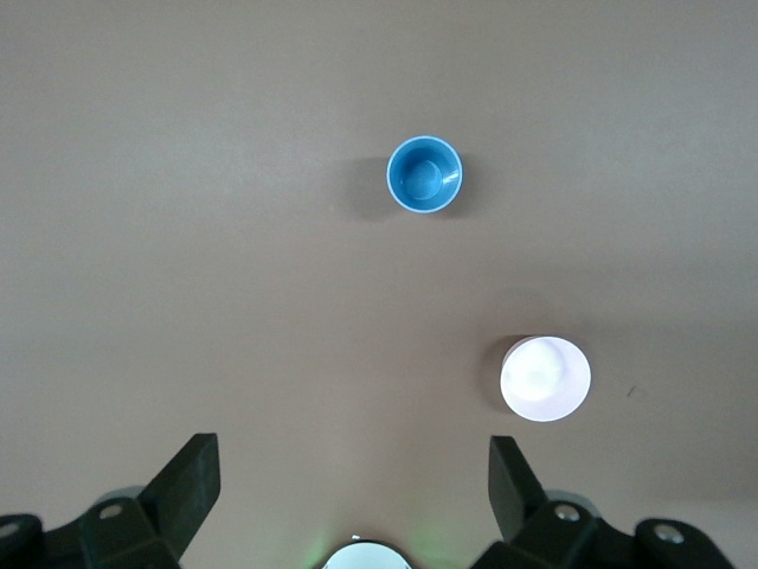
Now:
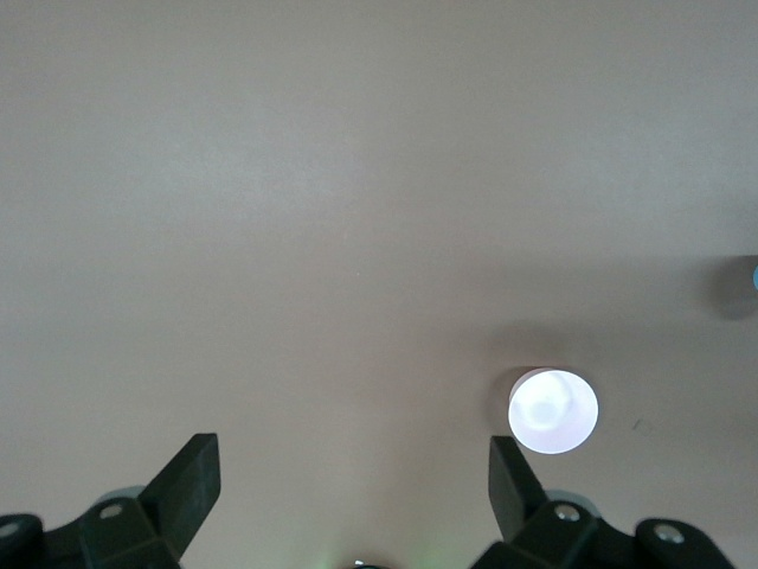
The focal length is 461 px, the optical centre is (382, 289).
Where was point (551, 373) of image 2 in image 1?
[543, 341]
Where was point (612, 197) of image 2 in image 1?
[601, 160]
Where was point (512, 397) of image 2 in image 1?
[503, 366]
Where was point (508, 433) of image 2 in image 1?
[502, 403]
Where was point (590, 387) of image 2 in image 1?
[583, 354]
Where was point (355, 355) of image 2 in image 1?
[346, 328]
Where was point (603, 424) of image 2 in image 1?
[596, 391]
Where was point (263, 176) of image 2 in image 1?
[247, 148]
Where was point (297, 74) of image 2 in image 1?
[278, 43]
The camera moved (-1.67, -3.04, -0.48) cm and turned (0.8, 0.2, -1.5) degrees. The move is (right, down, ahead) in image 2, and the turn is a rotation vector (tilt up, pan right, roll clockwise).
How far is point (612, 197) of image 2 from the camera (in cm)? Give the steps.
In image 1: (601, 160)
Lens distortion: small
Corrected for the turn = (601, 160) rotated by (-0.8, -0.2, 1.5) degrees = (601, 173)
Shift in y = 173 - 197 = -24 px
Pixels from centre = 173 - 289 = -116 px
Depth = (focal length · move down - pixels from centre · move ahead) / shift = (461 · (-3.04) - (-116) · (-0.48)) / (-24) = (-1401.44 - 55.68) / (-24) = -1457.12 / (-24) = 60.7 cm
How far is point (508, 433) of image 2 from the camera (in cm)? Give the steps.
In image 1: (502, 403)
Lens distortion: small
Corrected for the turn = (502, 403) rotated by (-0.8, -0.2, 1.5) degrees = (498, 413)
Shift in y = 413 - 433 = -20 px
Pixels from centre = 413 - 289 = 124 px
Depth = (focal length · move down - pixels from centre · move ahead) / shift = (461 · (-3.04) - 124 · (-0.48)) / (-20) = (-1401.44 - (-59.52)) / (-20) = -1341.92 / (-20) = 67.1 cm
